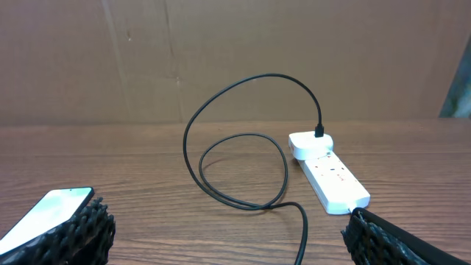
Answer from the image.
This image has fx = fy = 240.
The axial distance from the jaws to the phone is 21.3cm.
To line up with the phone, the gripper must shift left.
